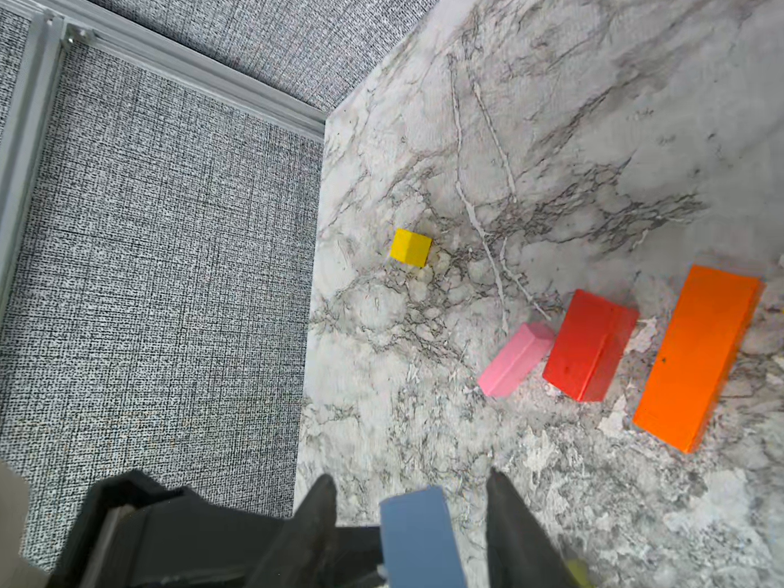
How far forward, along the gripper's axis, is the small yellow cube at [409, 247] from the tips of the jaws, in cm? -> 31.4 cm.
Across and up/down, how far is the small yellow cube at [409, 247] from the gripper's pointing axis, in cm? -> Left 0.4 cm / down 6.1 cm.
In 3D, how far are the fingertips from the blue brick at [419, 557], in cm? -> 1.6 cm.
